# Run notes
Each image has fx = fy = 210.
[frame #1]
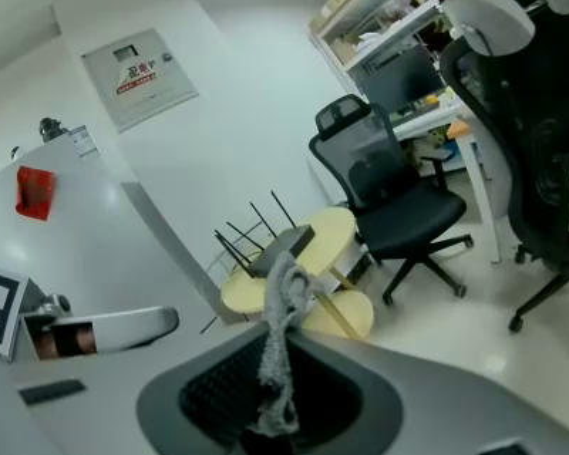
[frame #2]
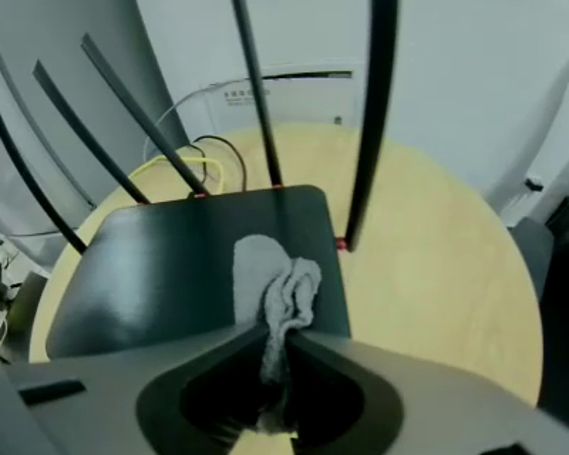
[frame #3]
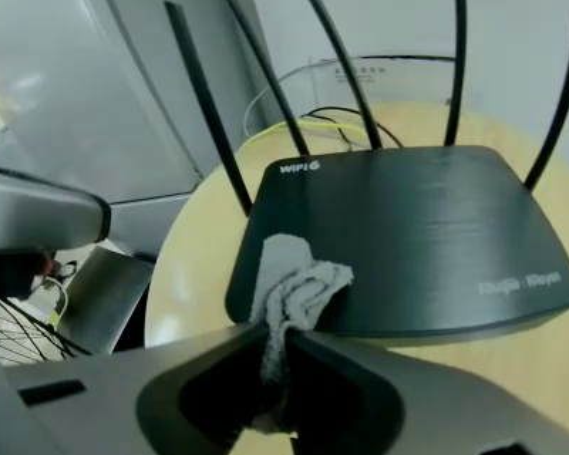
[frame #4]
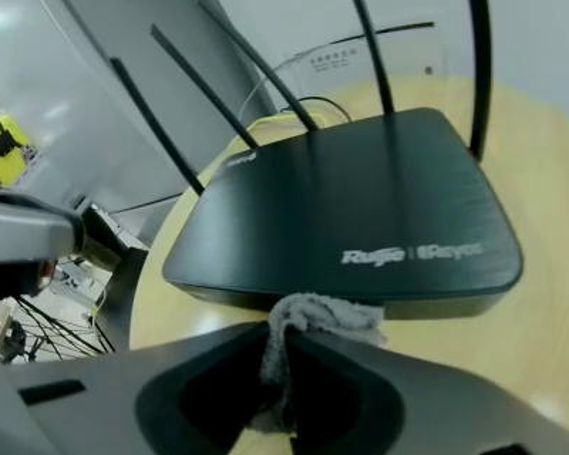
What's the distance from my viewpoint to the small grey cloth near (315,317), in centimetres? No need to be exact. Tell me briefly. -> Depth: 11 centimeters.
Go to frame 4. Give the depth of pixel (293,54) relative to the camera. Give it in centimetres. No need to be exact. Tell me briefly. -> Roughly 40 centimeters.
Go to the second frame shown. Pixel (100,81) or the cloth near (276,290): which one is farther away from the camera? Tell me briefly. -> Pixel (100,81) is farther.
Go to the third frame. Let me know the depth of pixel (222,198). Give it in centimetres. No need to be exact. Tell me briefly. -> Close to 28 centimeters.
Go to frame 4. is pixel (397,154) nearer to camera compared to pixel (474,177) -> no
